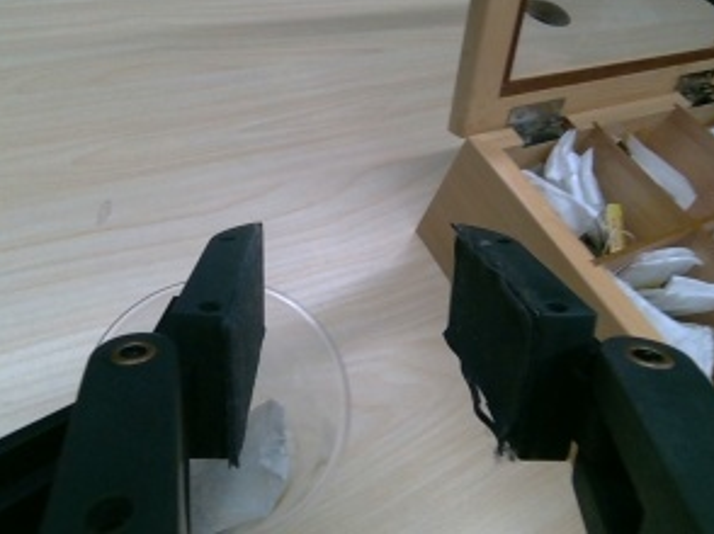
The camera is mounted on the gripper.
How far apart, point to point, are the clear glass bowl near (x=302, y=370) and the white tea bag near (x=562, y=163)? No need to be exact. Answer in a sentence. As the crow flies, the clear glass bowl near (x=302, y=370) to the white tea bag near (x=562, y=163) is 16 centimetres.
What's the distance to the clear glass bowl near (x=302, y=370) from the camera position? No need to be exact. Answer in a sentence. The camera is separated from the clear glass bowl near (x=302, y=370) by 25 centimetres.
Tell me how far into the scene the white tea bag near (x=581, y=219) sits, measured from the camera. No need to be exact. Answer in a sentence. The white tea bag near (x=581, y=219) is at a depth of 23 centimetres.
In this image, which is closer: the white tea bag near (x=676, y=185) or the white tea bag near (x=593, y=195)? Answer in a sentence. Of the white tea bag near (x=676, y=185) and the white tea bag near (x=593, y=195), the one in front from the camera's view is the white tea bag near (x=593, y=195).
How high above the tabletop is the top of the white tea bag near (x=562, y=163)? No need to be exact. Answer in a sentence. The top of the white tea bag near (x=562, y=163) is 8 centimetres above the tabletop.
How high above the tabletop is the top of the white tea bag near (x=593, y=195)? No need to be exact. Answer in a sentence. The top of the white tea bag near (x=593, y=195) is 8 centimetres above the tabletop.
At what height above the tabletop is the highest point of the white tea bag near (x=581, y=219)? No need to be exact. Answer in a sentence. The top of the white tea bag near (x=581, y=219) is 8 centimetres above the tabletop.
